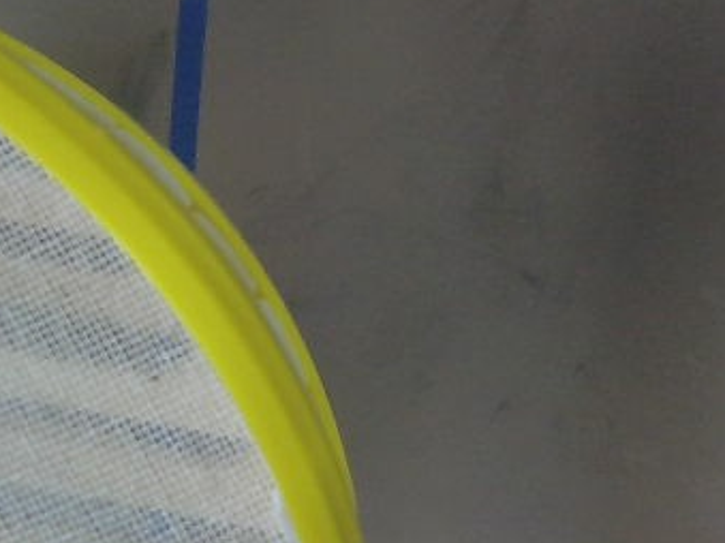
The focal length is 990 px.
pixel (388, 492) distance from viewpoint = 37.0 centimetres
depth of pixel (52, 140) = 11.5 centimetres
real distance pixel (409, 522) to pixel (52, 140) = 28.4 centimetres
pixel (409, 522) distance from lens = 37.2 centimetres
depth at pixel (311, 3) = 34.8 centimetres
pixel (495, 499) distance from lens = 37.2 centimetres
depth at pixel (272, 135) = 35.3 centimetres
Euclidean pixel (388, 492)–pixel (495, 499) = 4.0 centimetres
